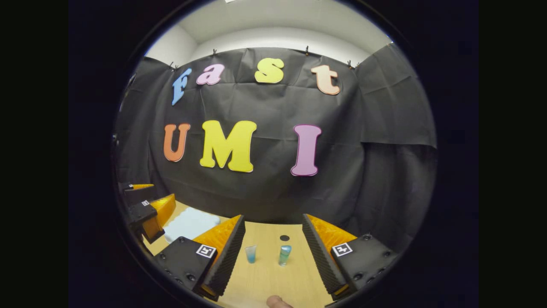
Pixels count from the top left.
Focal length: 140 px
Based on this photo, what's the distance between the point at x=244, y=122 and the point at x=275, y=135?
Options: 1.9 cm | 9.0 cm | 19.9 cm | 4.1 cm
19.9 cm
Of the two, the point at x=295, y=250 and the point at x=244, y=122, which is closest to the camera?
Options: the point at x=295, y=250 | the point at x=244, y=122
the point at x=295, y=250
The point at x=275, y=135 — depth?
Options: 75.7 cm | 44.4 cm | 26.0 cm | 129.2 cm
75.7 cm
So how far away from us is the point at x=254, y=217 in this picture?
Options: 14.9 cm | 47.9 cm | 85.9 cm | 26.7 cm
85.9 cm
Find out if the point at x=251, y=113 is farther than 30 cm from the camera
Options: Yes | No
Yes
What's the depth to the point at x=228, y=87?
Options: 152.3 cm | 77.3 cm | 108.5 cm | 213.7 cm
77.3 cm
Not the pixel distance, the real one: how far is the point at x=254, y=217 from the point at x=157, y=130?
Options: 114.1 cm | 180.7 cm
114.1 cm
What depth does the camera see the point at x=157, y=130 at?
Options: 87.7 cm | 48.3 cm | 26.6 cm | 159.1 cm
87.7 cm
